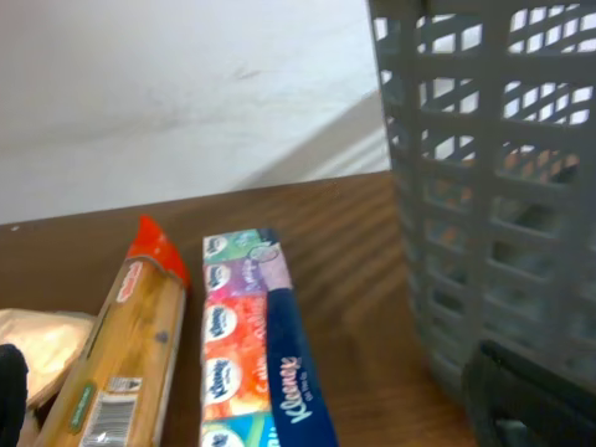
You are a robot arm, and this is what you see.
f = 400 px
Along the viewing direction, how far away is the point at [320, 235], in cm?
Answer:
~49.1 cm
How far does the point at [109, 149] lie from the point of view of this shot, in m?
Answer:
~0.586 m
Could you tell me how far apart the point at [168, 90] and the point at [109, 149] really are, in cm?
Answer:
~13.2 cm
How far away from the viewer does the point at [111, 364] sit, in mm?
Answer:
~274 mm
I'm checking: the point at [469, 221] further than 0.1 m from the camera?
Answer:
Yep
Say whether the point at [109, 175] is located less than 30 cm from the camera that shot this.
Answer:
Nope
